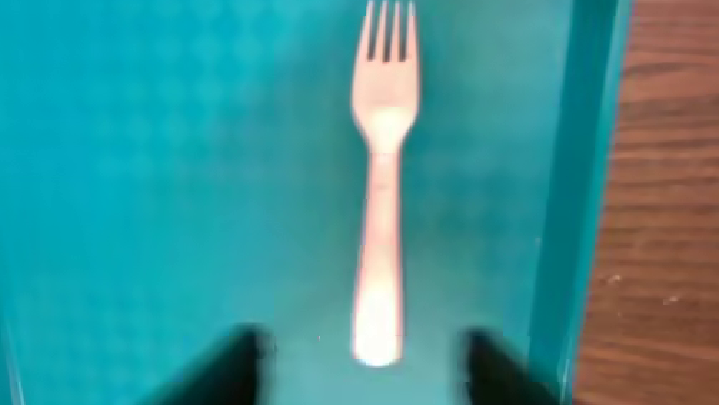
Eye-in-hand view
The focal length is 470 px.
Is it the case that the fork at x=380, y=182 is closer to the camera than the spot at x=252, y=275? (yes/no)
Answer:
yes
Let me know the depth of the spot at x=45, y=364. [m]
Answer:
0.259 m
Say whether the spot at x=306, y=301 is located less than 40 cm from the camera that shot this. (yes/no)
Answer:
yes
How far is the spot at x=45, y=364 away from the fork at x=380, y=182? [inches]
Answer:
8.6 in
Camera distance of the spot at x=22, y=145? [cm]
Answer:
22.0 cm
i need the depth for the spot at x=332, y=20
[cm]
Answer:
18.3 cm
